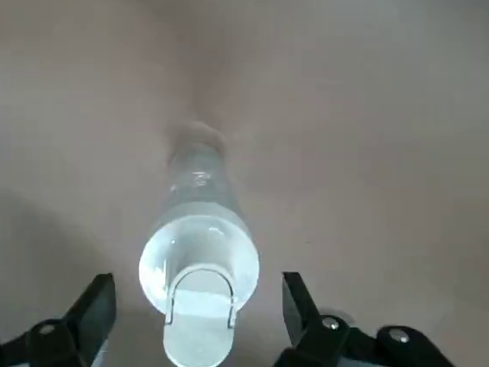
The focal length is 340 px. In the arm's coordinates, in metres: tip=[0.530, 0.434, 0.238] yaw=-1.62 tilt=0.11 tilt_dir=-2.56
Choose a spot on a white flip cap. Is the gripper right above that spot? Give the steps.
White flip cap: pixel (198, 337)
Where the gripper would land: (201, 278)
Gap right in the picture ≈ -0.001 m
Gap up in the picture ≈ -0.011 m
Picture right, in the arm's axes = (cos(yaw), sin(yaw)) = (cos(-1.62), sin(-1.62)) = (-0.049, -0.999)
Picture up, in the arm's axes = (-sin(yaw), cos(yaw)) = (0.999, -0.049)
Move = gap right × picture right + gap up × picture up = -0.001 × (-0.049, -0.999) + (-0.011) × (0.999, -0.049) = (-0.011, 0.002) m
New position = tip + move = (0.530, 0.434) + (-0.011, 0.002) = (0.519, 0.436) m
Distance to move = √((-0.011)² + 0.002²) = 0.011 m
Lined up (within 0.02 m)? 0.011 < 0.02, so yes
